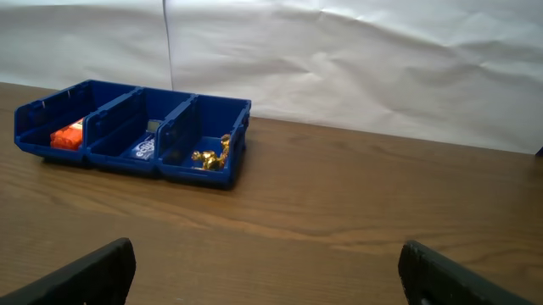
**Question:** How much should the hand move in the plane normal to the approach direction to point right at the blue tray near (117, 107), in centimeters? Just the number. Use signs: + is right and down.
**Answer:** [-23.4, 5.9]

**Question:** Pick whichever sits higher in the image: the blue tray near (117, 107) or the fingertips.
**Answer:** the blue tray near (117, 107)

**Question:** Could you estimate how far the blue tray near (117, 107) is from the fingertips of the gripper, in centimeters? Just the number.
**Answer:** 40.0

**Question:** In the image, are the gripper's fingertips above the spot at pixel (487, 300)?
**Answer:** yes

